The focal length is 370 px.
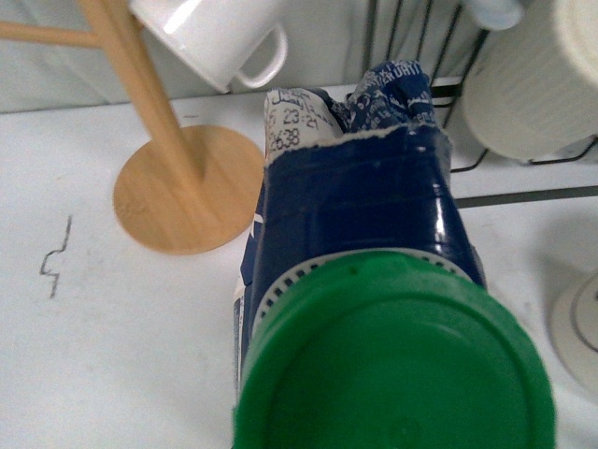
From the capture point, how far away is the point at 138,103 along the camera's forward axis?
0.722 feet

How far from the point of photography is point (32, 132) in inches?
14.11

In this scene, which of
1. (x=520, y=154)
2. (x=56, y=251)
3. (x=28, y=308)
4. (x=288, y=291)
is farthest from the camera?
(x=56, y=251)

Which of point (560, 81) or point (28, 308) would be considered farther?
point (28, 308)

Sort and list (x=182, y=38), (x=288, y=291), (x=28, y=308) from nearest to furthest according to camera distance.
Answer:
1. (x=288, y=291)
2. (x=182, y=38)
3. (x=28, y=308)

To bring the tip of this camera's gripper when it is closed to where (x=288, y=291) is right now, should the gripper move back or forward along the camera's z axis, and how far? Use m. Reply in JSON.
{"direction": "back", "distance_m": 0.041}

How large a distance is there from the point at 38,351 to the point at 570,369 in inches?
13.77

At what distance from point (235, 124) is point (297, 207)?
1.007ft

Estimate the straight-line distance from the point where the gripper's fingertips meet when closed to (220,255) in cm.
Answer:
19.4

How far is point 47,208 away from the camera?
1.029ft

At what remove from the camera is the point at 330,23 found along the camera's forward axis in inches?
11.66

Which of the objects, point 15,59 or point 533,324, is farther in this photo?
point 15,59

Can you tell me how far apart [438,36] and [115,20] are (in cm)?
23.7

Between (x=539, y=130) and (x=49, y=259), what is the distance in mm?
347

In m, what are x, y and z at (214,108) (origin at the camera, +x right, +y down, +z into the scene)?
(-0.082, -0.119, 0.361)

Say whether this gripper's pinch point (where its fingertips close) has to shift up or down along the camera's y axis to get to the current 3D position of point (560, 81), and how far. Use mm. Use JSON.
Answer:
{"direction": "up", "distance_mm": 88}

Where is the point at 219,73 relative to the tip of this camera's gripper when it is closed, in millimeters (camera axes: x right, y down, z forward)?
(-54, -110, 108)

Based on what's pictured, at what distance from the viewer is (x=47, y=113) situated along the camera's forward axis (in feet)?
1.21

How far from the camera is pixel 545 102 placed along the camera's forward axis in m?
0.18

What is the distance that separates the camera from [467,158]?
0.31 m

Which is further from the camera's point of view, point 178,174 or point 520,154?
point 178,174

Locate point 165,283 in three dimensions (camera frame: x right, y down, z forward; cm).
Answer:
(-9.8, 3.9, 27.5)

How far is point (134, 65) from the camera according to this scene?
20.0 centimetres

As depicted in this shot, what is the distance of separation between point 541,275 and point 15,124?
48.4 centimetres

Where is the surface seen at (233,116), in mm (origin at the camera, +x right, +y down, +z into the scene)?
(-63, -108, 354)

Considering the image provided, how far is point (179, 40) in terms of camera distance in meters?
0.19

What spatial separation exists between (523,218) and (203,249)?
9.79 inches
